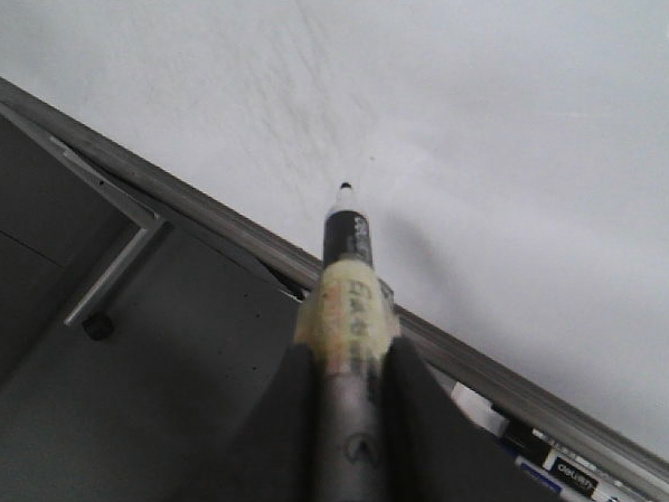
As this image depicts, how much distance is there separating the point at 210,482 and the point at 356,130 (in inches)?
8.01

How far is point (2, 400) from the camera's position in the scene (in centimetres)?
129.4

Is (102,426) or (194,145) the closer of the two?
(194,145)

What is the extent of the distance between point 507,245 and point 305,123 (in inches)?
4.45

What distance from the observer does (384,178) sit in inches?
9.97

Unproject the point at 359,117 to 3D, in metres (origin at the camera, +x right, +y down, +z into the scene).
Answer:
(0.012, -0.061, 0.249)

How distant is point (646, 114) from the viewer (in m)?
0.181

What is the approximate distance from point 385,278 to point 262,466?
0.208m

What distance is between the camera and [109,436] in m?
1.201

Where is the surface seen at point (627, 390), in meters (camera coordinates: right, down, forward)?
(0.118, 0.056, 0.223)

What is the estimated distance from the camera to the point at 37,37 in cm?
37.4

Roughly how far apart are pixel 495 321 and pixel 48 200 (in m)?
1.165

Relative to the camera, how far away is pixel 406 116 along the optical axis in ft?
0.768

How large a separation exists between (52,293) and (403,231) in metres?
1.247

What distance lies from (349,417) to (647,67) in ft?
0.505

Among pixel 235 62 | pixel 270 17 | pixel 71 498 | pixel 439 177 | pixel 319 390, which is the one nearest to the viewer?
pixel 319 390

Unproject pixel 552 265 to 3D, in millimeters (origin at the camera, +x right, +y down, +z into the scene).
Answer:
(88, 6, 221)

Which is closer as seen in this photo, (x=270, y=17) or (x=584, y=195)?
(x=584, y=195)

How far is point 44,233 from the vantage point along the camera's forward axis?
1.208 m

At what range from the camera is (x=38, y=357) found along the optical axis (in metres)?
1.317

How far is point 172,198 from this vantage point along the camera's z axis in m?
0.349

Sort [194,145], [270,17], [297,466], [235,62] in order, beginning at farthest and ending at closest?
1. [194,145]
2. [235,62]
3. [270,17]
4. [297,466]
